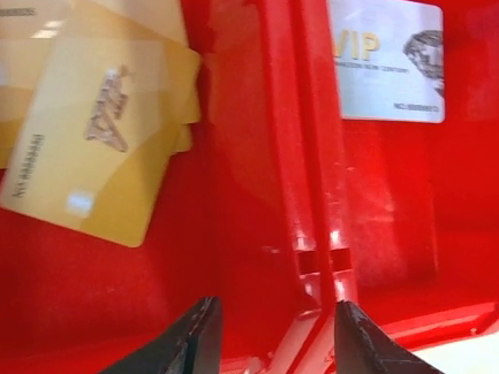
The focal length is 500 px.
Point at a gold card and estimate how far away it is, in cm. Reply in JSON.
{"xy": [101, 128], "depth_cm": 19.0}
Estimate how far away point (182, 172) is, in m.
0.211
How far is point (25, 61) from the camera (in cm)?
17.9
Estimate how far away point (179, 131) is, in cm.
20.3
